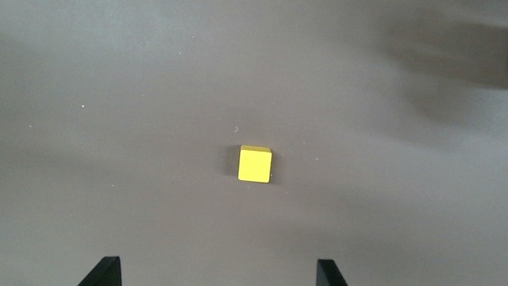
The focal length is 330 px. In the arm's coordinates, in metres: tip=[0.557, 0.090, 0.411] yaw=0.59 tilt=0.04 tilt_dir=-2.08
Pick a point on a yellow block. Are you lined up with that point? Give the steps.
Yellow block: at (256, 158)
Going straight down, the gripper lands at: (243, 152)
Error right in the image ≈ 0.019 m
Error up in the image ≈ -0.009 m
Image right, in the arm's axes = (cos(yaw), sin(yaw)) = (cos(0.59), sin(0.59)) = (0.831, 0.556)
Image up, in the arm's axes = (-sin(yaw), cos(yaw)) = (-0.556, 0.831)
Move = error right × image right + error up × image up = 0.019 × (0.831, 0.556) + (-0.009) × (-0.556, 0.831) = (0.021, 0.003) m
Target = tip + move = (0.557, 0.090) + (0.021, 0.003) = (0.578, 0.093) m
Distance to move = √(0.021² + 0.003²) = 0.021 m
Lined up (within 0.02 m)? 0.021 ≥ 0.02, so no
